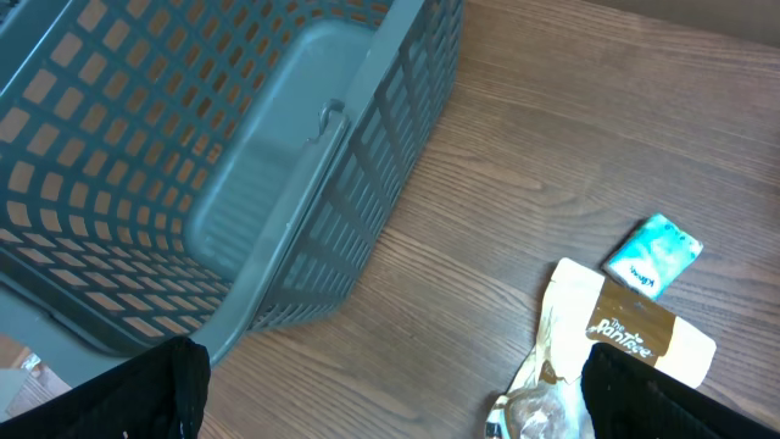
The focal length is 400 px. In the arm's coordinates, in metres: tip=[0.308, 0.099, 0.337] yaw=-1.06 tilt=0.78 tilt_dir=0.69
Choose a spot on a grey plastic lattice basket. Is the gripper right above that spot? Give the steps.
Grey plastic lattice basket: pixel (184, 160)
Where the gripper would land: (443, 350)
Gap right in the image ≈ -0.285 m
Gap up in the image ≈ 0.201 m
Image right, in the arm's axes = (cos(yaw), sin(yaw)) = (cos(-1.06), sin(-1.06)) = (0.489, -0.872)
Image up, in the arm's axes = (-sin(yaw), cos(yaw)) = (0.872, 0.489)
Move = gap right × image right + gap up × image up = -0.285 × (0.489, -0.872) + 0.201 × (0.872, 0.489) = (0.036, 0.347) m
Goal = tip + move = (0.308, 0.099) + (0.036, 0.347) = (0.344, 0.446) m
Length of the move = √(0.036² + 0.347²) = 0.349 m
Lined up (within 0.02 m)? 0.349 ≥ 0.02, so no
